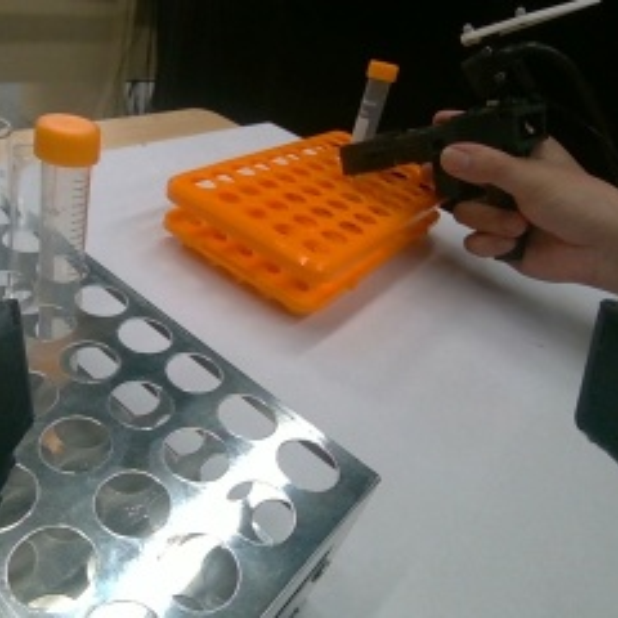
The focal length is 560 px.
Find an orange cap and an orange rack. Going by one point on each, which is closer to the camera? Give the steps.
Orange cap: at (68, 135), depth ≈ 17.4 cm
Orange rack: at (292, 225), depth ≈ 34.5 cm
Comparison: 17.4 < 34.5
Closer to the camera: orange cap
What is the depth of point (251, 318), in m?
0.341
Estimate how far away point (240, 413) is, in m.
0.182
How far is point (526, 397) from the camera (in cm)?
34.1
